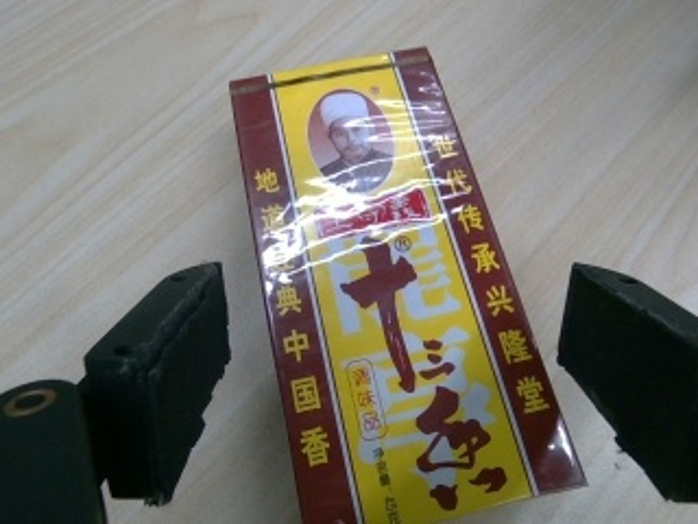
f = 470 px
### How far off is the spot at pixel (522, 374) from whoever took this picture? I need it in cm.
Around 10.1 centimeters.

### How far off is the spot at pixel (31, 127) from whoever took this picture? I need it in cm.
Around 15.7 centimeters.

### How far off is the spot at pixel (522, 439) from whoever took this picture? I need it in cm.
Around 9.6 centimeters.

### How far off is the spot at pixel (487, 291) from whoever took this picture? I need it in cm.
Around 10.8 centimeters.

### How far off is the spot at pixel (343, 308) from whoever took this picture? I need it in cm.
Around 10.7 centimeters.

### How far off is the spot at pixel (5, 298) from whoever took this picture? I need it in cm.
Around 13.6 centimeters.

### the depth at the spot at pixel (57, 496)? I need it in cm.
It's about 4.8 centimeters away.

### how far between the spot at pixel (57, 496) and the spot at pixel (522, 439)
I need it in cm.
Looks like 8.2 centimeters.

